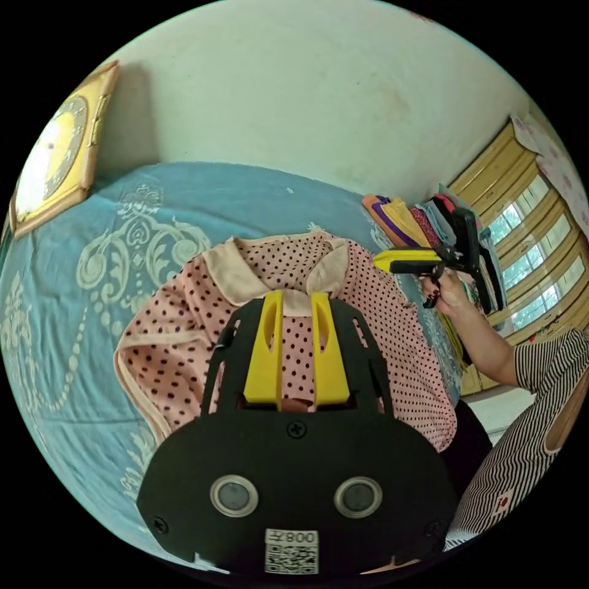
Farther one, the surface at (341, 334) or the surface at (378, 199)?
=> The surface at (378, 199)
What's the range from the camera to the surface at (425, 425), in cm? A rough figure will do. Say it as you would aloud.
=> Twenty-eight centimetres
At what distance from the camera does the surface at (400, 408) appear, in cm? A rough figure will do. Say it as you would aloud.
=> Twenty-eight centimetres
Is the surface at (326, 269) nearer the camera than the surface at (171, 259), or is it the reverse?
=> The surface at (171, 259)
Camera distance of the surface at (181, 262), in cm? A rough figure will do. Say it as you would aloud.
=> Twenty-three centimetres
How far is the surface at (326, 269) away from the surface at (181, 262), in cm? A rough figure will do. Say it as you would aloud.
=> Twenty-seven centimetres
